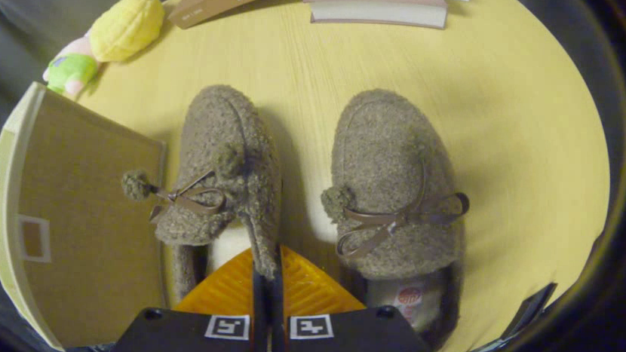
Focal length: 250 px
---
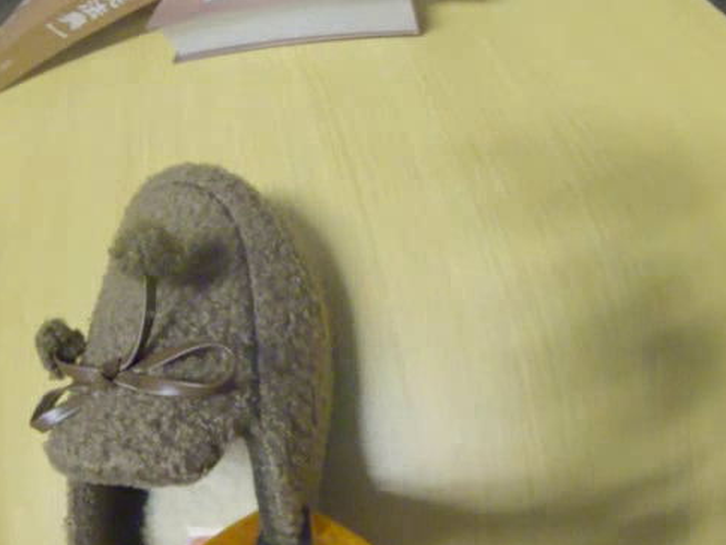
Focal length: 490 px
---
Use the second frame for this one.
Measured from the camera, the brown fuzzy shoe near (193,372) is 127 mm away.
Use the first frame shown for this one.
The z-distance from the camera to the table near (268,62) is 253 mm.
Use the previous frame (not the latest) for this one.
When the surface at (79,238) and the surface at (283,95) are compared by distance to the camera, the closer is the surface at (79,238).
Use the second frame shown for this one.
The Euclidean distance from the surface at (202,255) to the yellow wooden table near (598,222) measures 165 mm.
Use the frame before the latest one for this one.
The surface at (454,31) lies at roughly 217 mm from the camera.
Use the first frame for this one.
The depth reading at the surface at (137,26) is 261 mm.
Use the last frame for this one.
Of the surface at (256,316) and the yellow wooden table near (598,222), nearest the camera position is the surface at (256,316).
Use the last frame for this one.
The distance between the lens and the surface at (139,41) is 335 mm.
